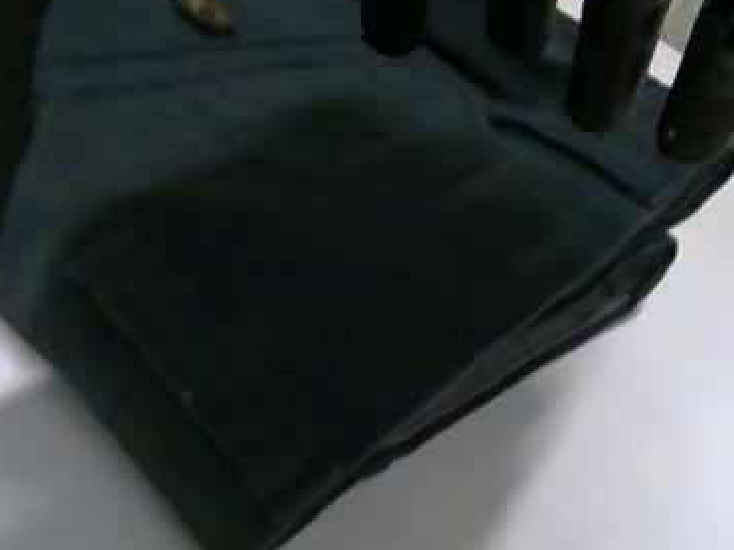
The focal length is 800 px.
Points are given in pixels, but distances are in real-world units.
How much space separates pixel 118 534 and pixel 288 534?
0.03 m

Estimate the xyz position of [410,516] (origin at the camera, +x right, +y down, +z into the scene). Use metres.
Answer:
(0.009, 0.050, 0.163)

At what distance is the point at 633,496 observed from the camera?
198 millimetres

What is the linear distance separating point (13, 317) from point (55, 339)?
1.0 cm

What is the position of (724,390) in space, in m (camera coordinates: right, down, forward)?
(0.115, 0.037, 0.255)

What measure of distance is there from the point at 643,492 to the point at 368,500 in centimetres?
8.1

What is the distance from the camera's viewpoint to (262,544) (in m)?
0.14

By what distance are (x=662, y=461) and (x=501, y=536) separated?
6.7cm

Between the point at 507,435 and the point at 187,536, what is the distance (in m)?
0.09

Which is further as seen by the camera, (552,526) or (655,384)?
(655,384)

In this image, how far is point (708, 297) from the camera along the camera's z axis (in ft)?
0.98

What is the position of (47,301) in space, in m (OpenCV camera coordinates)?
(-0.063, 0.005, 0.157)

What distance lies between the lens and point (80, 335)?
0.15m

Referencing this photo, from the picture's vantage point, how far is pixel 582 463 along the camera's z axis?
19.9cm

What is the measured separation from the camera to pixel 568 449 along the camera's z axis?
0.657 feet

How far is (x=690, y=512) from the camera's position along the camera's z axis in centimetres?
20.3

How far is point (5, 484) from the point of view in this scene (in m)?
0.13

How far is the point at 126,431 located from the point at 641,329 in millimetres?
176

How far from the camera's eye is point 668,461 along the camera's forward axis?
0.21 m
